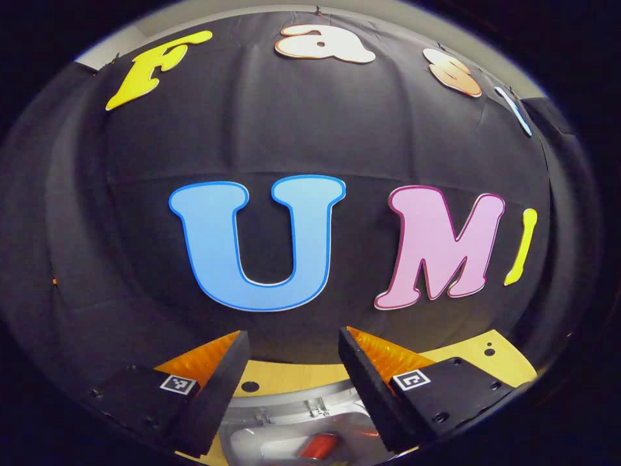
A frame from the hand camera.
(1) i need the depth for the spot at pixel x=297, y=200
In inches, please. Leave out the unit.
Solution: 14.2
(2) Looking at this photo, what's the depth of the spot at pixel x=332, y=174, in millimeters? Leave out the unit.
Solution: 362
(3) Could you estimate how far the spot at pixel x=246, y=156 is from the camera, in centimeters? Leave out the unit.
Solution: 34.1
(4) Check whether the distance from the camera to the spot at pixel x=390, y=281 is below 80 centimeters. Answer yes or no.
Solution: Yes.
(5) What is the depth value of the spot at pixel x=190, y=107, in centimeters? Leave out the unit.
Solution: 30.3
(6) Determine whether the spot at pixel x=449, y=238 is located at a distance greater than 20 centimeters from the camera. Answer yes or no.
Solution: Yes.
